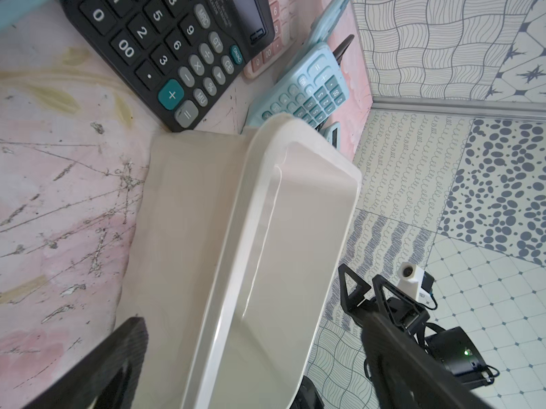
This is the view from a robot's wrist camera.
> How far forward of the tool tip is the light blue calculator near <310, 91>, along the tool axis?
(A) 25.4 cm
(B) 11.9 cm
A
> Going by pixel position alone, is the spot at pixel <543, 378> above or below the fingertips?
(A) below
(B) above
A
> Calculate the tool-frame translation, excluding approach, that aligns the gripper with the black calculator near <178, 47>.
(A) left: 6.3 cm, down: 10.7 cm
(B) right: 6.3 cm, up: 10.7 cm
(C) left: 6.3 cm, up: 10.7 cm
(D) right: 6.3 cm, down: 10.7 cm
C
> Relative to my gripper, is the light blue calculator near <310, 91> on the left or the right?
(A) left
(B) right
B
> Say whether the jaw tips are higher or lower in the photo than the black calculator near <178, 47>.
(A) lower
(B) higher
A
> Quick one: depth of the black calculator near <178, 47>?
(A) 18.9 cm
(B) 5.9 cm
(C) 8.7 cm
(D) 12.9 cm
A
